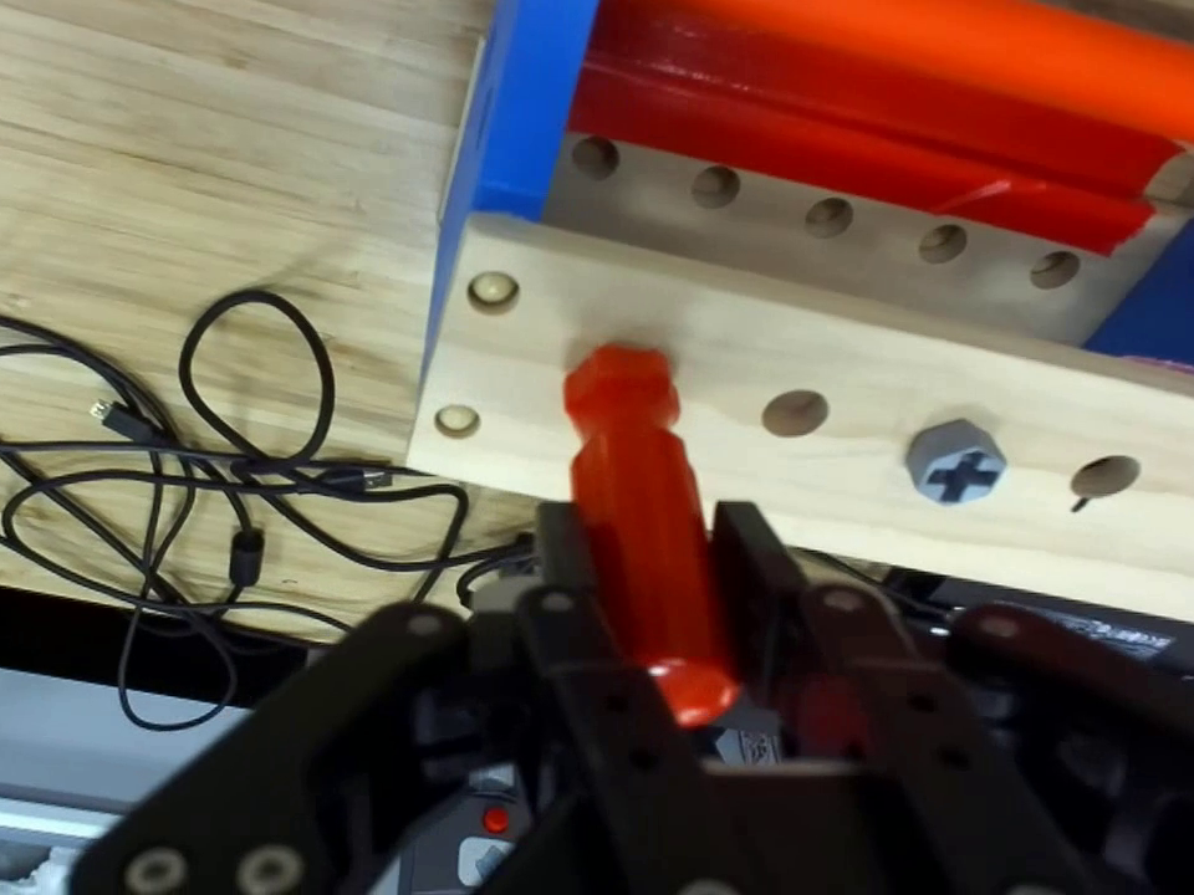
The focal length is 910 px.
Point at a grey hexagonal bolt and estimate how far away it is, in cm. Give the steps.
Location: (955, 458)
Endpoints: (940, 424), (971, 501)
Size in pixels = √((971 - 940)² + (501 - 424)²) = 83 px
True size ≈ 2.1 cm
Distance from the camera = focal length × true size / size in pixels = 910 × 2.1 / 83 = 23.0 cm
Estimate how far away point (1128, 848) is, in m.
0.10
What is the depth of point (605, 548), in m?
0.16
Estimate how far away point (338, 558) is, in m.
0.44
